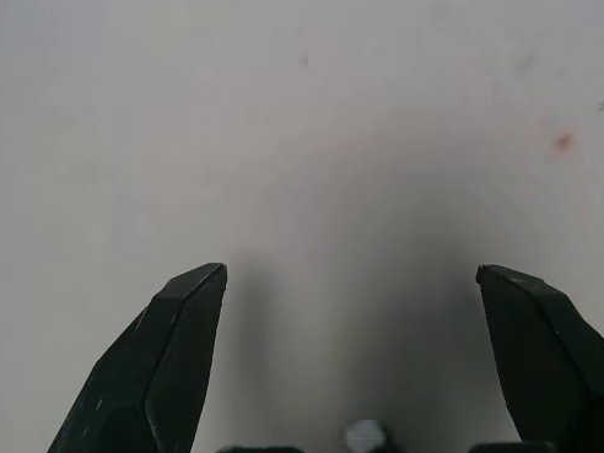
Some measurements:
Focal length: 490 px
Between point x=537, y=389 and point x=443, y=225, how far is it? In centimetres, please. 7.6 cm.
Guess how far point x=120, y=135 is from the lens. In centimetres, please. 14.6 cm.
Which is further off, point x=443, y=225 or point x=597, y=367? Point x=443, y=225.
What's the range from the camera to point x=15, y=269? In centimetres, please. 14.7 cm.
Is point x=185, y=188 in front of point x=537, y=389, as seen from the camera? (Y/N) N.
